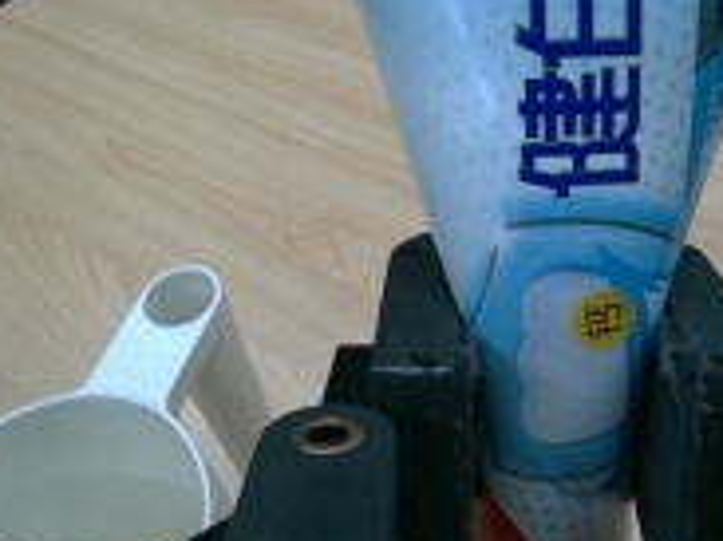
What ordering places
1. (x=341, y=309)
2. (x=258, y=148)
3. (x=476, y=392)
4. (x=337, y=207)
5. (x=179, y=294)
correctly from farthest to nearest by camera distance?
1. (x=258, y=148)
2. (x=337, y=207)
3. (x=341, y=309)
4. (x=179, y=294)
5. (x=476, y=392)

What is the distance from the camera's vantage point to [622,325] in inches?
3.10

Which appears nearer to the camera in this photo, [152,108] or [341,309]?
[341,309]

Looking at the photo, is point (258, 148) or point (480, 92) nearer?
point (480, 92)

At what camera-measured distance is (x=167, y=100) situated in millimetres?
463

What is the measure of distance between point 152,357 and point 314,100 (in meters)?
0.241

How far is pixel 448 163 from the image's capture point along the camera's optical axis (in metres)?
0.077

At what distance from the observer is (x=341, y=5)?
496mm

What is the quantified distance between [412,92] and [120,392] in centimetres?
16.4

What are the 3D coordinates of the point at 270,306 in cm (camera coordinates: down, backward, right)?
(1.4, -36.1, -3.6)

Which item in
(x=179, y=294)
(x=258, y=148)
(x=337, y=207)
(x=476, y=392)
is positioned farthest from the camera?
(x=258, y=148)

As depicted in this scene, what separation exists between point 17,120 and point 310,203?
183 mm

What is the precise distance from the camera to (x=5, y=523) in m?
0.234

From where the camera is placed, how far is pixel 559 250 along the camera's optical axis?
0.076 m

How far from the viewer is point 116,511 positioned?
24.9 centimetres

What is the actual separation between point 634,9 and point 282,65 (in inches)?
16.29

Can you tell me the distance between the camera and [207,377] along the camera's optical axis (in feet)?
0.813

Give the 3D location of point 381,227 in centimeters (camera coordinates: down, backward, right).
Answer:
(-1.9, -37.7, 1.0)

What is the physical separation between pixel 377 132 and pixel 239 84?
0.295ft

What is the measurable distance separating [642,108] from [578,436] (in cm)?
3.2

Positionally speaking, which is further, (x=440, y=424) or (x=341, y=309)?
(x=341, y=309)

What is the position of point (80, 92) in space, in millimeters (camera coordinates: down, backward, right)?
(-96, -481, -149)

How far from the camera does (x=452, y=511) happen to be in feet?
0.258
